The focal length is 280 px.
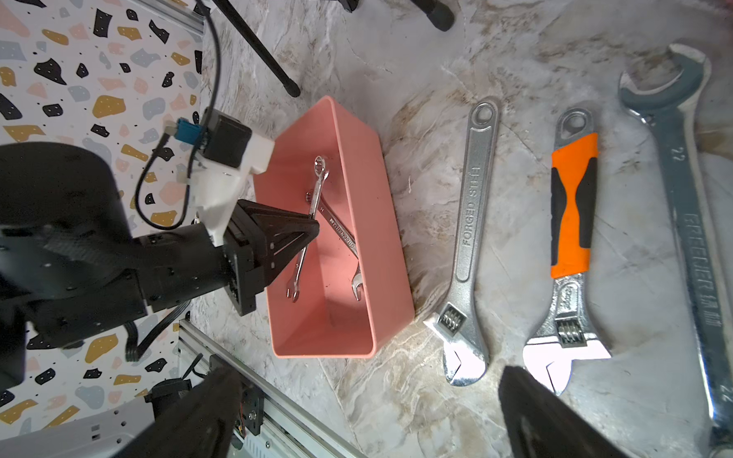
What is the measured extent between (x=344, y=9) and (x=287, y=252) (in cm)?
32.0

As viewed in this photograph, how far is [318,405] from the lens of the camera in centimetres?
39.9

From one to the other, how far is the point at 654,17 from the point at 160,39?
90.8 centimetres

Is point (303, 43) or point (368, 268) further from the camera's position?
point (303, 43)

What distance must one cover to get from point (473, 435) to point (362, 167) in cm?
26.1

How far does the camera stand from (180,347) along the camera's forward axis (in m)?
0.749

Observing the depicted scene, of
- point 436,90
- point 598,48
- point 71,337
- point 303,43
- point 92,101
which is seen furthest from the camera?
point 92,101

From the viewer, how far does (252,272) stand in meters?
0.224

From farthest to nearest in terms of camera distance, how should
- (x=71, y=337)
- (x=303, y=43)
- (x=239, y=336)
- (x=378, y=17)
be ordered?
(x=239, y=336) > (x=303, y=43) > (x=378, y=17) > (x=71, y=337)

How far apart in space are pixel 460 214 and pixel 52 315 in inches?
11.80

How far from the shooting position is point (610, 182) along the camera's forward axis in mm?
200

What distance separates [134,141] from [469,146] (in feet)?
2.542

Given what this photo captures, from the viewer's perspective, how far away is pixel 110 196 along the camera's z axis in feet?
0.487

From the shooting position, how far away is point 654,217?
0.185 m

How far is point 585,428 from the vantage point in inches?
2.62

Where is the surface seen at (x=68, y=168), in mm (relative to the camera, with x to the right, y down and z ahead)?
(-146, -28, 137)

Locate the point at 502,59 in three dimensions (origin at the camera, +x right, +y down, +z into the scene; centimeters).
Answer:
(12.3, -14.3, 24.6)

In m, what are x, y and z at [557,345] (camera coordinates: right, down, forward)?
(0.146, 0.083, 0.211)

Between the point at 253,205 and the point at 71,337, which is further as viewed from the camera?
the point at 253,205

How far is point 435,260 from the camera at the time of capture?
28.7 centimetres

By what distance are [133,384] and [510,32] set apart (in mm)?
996

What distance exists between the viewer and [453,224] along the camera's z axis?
0.276 metres
